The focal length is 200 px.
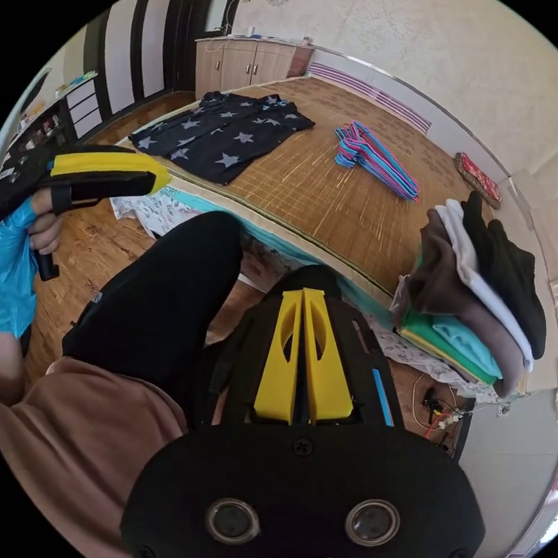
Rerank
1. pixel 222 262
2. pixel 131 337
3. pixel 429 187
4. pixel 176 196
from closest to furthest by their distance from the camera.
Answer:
pixel 131 337, pixel 222 262, pixel 176 196, pixel 429 187

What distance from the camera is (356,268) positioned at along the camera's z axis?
0.70 meters

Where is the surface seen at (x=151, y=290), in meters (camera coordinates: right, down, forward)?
(-0.314, 0.021, 0.433)

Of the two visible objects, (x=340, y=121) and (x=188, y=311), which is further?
(x=340, y=121)

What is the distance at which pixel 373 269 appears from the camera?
0.72m

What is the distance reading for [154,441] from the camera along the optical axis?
238mm

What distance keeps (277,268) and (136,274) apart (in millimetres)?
545

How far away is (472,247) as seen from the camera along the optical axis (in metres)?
0.34

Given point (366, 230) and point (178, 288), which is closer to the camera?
point (178, 288)

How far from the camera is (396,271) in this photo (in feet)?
2.44

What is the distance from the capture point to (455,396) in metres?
1.38

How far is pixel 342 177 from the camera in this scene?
924 millimetres

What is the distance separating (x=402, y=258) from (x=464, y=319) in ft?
1.76

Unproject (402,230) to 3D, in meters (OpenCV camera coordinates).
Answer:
(0.613, -0.258, 0.858)

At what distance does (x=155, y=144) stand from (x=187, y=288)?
3.156 feet

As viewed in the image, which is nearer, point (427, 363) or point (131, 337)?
point (131, 337)

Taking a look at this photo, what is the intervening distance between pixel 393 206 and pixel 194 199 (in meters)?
0.97

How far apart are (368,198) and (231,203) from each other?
0.66m

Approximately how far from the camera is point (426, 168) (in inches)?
51.98

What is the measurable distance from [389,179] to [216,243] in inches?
39.60

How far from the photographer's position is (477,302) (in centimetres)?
28.3

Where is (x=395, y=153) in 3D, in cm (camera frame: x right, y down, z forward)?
(90.0, -104.7, 124.7)

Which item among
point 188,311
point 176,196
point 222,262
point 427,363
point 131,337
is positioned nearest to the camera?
point 131,337
